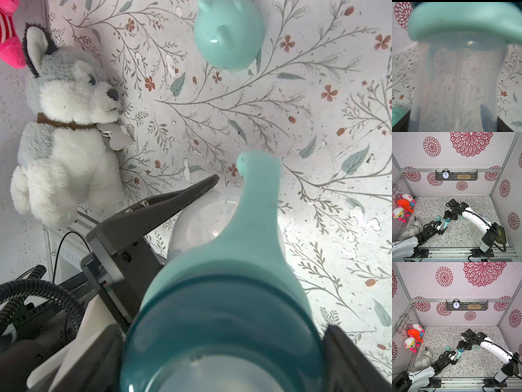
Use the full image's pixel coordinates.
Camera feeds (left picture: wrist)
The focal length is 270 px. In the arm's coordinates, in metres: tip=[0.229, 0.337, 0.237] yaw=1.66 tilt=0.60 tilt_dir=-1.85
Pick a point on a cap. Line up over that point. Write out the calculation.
Cap: at (229, 29)
Going straight down, the gripper lands at: (225, 343)
Offset right in the image ≈ -0.106 m
Offset up in the image ≈ 0.142 m
Image right, in the arm's axes = (cos(yaw), sin(yaw)) = (cos(1.66), sin(1.66)) = (-0.089, 0.996)
Image up, in the arm's axes = (-sin(yaw), cos(yaw)) = (-0.996, -0.089)
Move = offset right × image right + offset up × image up = -0.106 × (-0.089, 0.996) + 0.142 × (-0.996, -0.089) = (-0.132, -0.118) m
Goal = tip + move = (0.229, 0.337) + (-0.132, -0.118) = (0.097, 0.219) m
Distance to move = √((-0.132)² + (-0.118)²) = 0.177 m
Lined up before moving (within 0.02 m)? 0.177 ≥ 0.02, so no
